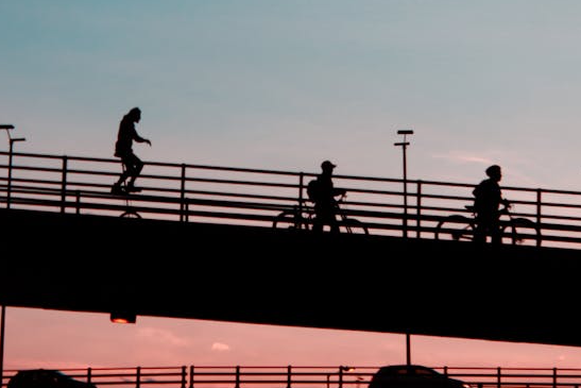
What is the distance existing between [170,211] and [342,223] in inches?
122

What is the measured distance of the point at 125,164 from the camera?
25.6m

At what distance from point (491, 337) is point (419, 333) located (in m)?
1.32

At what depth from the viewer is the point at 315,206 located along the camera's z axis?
2591 cm

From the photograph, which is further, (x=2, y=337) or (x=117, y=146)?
(x=2, y=337)

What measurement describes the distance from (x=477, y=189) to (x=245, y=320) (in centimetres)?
505

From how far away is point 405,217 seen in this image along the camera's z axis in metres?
25.5

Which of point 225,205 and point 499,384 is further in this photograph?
point 499,384

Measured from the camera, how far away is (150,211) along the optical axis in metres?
24.9

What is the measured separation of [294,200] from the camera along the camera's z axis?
26013mm

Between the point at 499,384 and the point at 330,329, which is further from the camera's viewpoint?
the point at 499,384

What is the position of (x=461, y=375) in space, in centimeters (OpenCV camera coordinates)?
(443, 471, 3688)

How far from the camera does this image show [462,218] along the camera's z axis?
1040 inches

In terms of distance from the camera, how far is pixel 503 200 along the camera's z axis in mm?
26586

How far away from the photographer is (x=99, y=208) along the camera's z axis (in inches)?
957

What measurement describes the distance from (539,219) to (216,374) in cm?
1137

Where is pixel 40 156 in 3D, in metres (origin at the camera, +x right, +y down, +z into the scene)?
(-4.51, -0.67, 25.49)

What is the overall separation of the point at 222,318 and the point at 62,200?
348 cm

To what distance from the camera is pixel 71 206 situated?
2424 cm

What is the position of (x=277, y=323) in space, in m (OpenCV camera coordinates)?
(-0.23, 2.34, 25.63)

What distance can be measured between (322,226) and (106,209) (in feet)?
13.5
